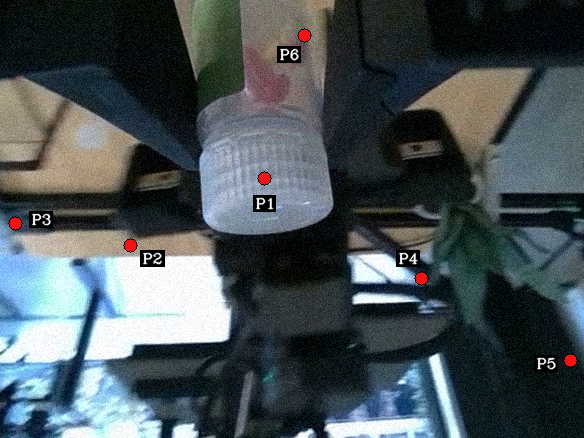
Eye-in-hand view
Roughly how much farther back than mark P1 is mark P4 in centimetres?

By about 48 centimeters.

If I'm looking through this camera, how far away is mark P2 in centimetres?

Maybe 71 centimeters.

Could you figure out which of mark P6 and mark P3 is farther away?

Mark P3 is further.

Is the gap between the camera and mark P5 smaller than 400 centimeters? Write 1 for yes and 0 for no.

1

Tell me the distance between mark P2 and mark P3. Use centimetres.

18 centimeters

